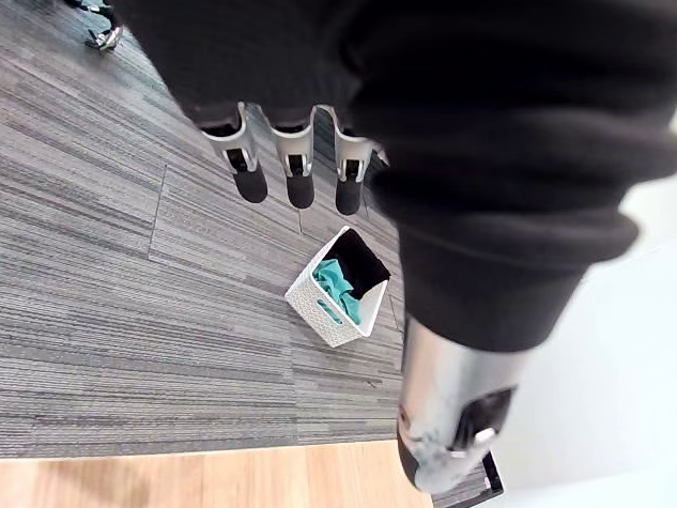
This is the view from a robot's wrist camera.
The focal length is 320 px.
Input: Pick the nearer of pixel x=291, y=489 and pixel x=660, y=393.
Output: Pixel x=291, y=489.
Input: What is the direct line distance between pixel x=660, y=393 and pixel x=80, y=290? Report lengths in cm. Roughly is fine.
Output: 154 centimetres.
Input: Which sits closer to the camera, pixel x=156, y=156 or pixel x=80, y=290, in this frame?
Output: Pixel x=80, y=290.
